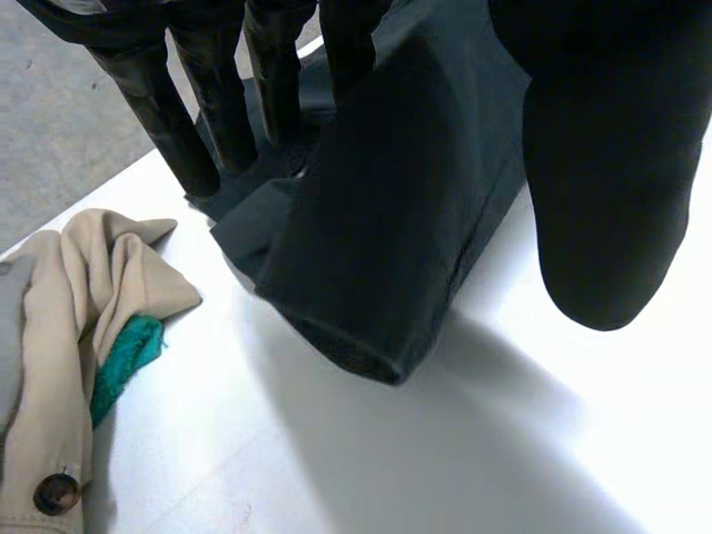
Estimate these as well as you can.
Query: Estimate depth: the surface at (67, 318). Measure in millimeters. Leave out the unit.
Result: 244
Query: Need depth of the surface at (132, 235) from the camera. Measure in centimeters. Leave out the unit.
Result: 30.3
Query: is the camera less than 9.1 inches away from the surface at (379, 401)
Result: Yes.
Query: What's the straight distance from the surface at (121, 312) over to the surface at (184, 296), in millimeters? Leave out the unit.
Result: 36
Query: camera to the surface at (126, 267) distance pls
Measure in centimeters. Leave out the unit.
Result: 28.5
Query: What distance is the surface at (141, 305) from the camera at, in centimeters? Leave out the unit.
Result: 26.1
